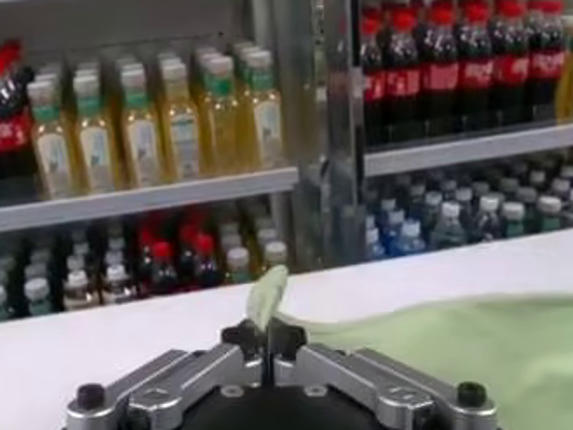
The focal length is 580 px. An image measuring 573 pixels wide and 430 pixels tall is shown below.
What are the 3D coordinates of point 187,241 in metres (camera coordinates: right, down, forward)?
(-0.183, 0.047, 1.038)

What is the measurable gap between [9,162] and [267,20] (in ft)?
2.050

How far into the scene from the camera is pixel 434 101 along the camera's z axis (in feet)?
3.473

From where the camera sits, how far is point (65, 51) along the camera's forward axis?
3.822 ft

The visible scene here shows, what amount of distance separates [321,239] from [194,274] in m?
0.234

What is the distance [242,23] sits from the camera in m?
1.272

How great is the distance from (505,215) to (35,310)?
2.925ft

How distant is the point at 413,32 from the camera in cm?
104.5

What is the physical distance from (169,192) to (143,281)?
0.183 m

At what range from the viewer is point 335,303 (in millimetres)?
437

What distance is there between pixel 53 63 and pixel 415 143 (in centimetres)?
68.3

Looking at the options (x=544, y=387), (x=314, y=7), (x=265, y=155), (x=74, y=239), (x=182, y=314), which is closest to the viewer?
(x=544, y=387)

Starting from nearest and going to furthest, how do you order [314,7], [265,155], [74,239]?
[314,7], [265,155], [74,239]

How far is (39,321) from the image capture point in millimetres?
426

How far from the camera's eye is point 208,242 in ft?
3.334

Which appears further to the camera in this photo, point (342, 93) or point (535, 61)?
point (535, 61)

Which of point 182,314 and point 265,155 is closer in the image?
point 182,314

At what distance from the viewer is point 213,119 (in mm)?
956

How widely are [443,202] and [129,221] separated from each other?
645 millimetres

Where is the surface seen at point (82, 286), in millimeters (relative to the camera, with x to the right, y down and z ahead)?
(-355, 124, 971)

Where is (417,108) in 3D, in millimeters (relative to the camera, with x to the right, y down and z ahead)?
(235, -195, 1073)

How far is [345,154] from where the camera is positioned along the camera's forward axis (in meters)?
0.897

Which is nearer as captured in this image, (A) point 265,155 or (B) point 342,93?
(B) point 342,93
